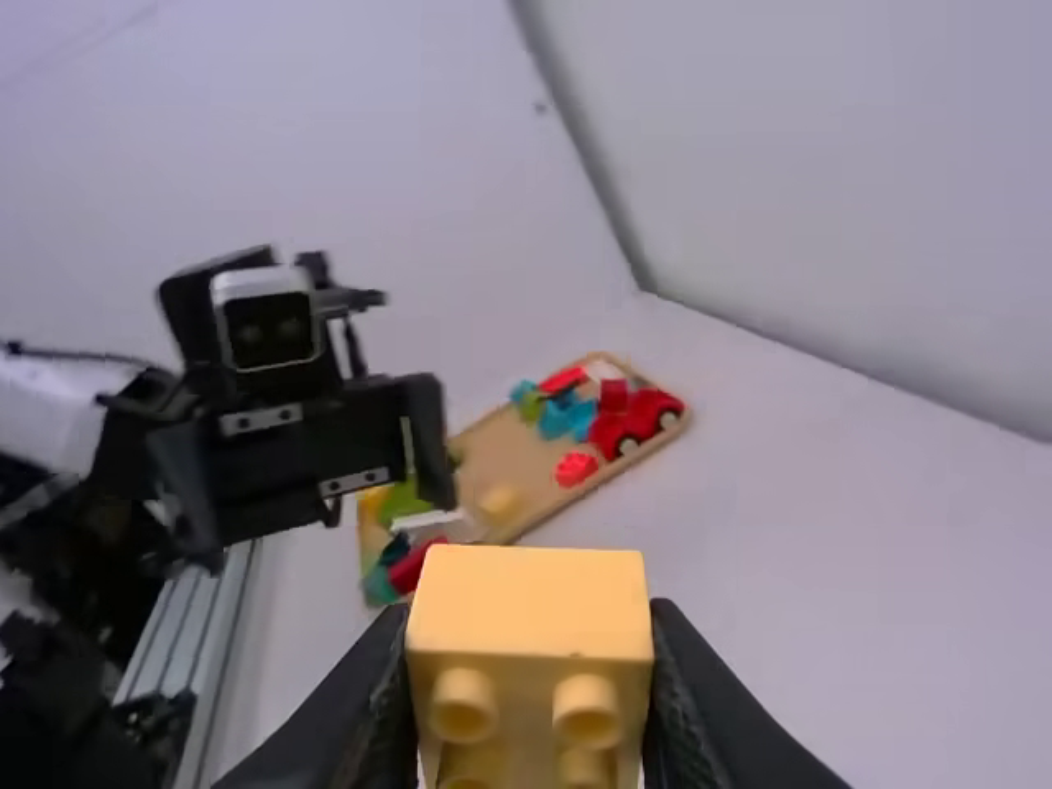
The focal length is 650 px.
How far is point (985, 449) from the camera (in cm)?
44.6
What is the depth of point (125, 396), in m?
0.366
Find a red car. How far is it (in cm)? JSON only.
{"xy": [633, 418], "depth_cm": 64.6}
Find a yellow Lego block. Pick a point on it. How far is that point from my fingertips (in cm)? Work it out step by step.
Where the fingertips would meet: pixel (532, 638), depth: about 9.5 cm
Yellow Lego block: pixel (528, 640), depth: about 7.9 cm
Ahead = object depth - fingertip depth = 7.9 - 9.5 = -1.6 cm
Right of the fingertips: about -0.1 cm
Down from the fingertips: about -0.5 cm
Straight-line distance = sqrt(ahead^2 + right^2 + down^2) = sqrt((-1.6)^2 + (-0.1)^2 + (-0.5)^2) = 1.7 cm
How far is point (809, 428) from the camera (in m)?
0.551
